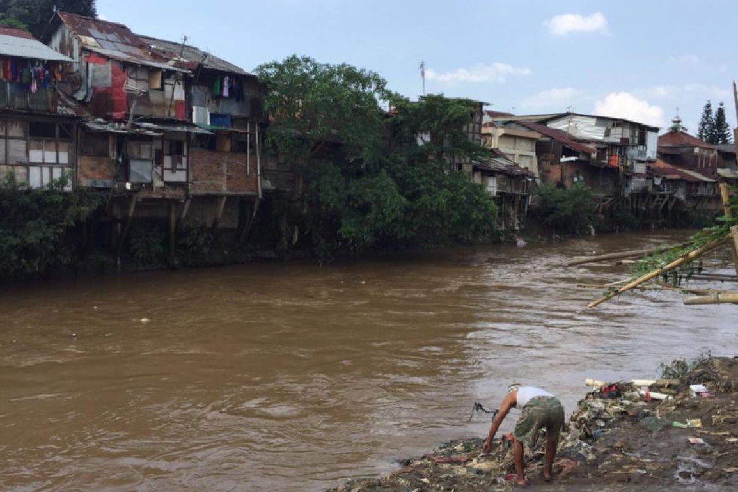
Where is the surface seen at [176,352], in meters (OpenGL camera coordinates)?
(-3.72, -2.05, -12.96)

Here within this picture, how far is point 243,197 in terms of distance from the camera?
2330 cm

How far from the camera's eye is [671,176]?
4825cm

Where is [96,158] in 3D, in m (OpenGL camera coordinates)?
(-7.75, 2.47, -19.09)

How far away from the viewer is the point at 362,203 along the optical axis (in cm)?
2358

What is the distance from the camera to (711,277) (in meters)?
6.46

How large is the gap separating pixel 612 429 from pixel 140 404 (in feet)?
21.8

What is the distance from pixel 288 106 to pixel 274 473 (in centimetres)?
1623

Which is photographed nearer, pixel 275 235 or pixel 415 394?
pixel 415 394

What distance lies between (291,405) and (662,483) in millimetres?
5667

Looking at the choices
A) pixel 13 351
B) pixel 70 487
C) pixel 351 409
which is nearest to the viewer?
pixel 70 487

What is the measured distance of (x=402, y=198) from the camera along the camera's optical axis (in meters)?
23.1

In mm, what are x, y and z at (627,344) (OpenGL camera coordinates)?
(5328, -2033, -13842)

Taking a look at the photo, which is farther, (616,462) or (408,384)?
(408,384)

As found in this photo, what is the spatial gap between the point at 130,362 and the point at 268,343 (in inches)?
110

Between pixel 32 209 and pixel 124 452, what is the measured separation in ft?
37.3

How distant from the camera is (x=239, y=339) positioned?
14.1 m

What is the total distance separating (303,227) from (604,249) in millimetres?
16741

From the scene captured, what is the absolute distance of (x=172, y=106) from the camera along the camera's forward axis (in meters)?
20.9

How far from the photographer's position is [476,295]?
1991cm

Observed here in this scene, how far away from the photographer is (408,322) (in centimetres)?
1595

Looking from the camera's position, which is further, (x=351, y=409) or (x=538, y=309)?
(x=538, y=309)

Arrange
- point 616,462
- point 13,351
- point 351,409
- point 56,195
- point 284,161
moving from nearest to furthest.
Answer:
1. point 616,462
2. point 351,409
3. point 13,351
4. point 56,195
5. point 284,161
